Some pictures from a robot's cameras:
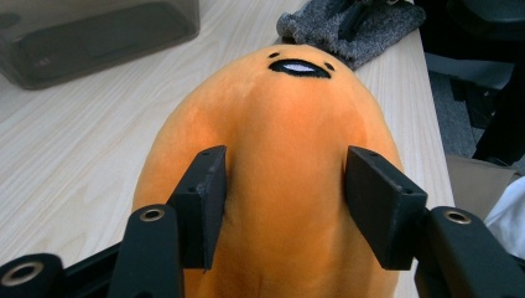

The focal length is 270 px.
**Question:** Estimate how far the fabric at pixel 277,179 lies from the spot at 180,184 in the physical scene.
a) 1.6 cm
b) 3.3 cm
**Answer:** b

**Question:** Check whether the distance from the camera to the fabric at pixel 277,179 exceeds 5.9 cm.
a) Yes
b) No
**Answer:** a

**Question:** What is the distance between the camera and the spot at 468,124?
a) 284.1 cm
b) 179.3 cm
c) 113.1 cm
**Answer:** c

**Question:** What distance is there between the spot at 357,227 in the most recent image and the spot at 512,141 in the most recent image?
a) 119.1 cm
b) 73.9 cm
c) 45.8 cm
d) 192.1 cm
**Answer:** c

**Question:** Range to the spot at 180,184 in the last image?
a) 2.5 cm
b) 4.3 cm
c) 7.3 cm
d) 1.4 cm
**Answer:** c

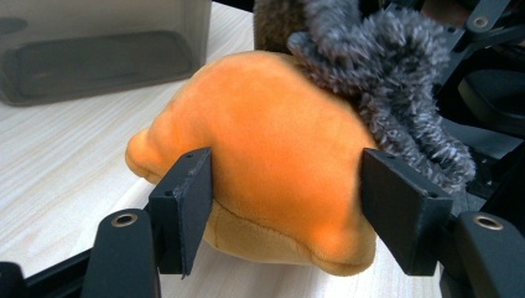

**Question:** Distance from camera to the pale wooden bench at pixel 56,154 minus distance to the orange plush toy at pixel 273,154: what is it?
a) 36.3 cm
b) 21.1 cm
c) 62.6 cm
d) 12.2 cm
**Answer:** d

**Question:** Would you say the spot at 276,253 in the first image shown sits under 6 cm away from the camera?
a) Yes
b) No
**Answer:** b

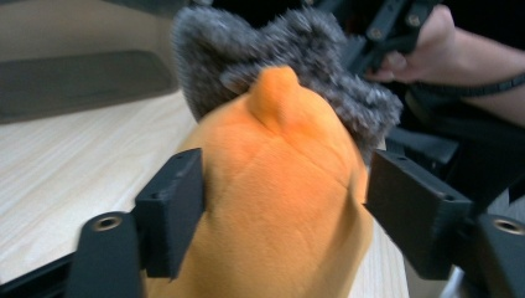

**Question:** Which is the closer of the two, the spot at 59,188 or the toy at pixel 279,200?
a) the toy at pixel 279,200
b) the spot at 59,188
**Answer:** a

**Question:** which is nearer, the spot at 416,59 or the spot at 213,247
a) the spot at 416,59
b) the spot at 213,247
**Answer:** b

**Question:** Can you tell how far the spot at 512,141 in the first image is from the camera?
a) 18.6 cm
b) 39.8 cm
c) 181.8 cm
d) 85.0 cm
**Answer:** b

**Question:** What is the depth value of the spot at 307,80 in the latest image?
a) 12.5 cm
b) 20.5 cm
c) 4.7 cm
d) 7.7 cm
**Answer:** a

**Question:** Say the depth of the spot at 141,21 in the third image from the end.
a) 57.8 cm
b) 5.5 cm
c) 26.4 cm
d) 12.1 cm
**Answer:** c

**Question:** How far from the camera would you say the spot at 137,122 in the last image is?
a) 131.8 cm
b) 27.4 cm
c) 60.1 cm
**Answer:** b

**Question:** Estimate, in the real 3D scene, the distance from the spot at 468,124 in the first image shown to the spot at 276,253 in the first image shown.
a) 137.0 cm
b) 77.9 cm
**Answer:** a

